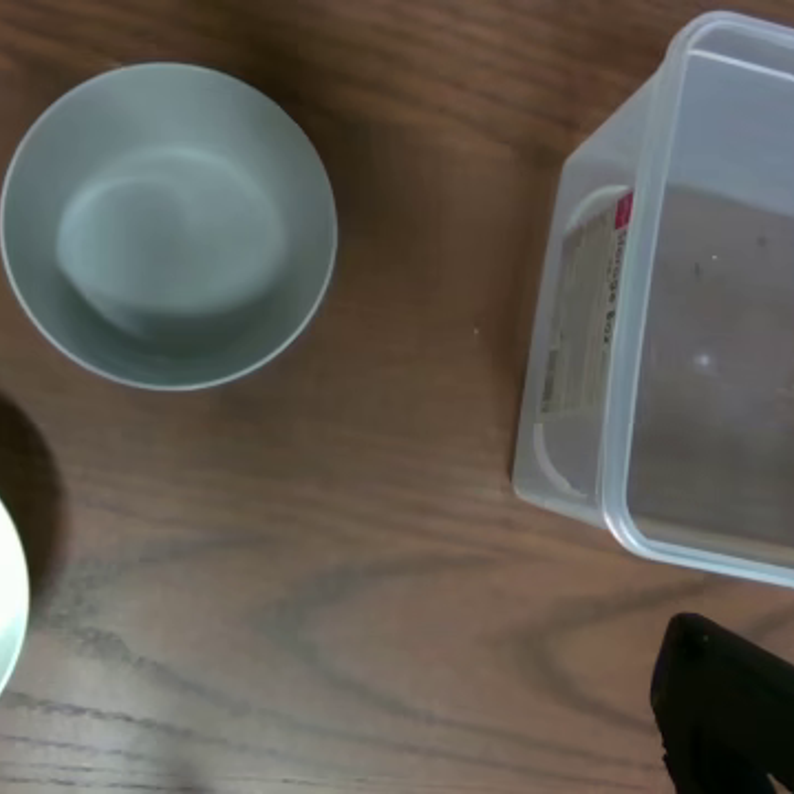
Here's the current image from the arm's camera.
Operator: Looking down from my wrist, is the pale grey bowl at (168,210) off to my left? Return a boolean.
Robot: true
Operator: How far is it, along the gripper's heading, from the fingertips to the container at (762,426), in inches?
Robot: 8.9 in forward.
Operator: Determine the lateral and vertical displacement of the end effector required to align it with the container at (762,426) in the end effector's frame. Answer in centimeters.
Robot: It's 21.9 cm to the right and 8.9 cm down in the gripper's frame.
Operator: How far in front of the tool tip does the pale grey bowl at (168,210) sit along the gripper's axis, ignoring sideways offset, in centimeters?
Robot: 23.5 cm from the fingertips.
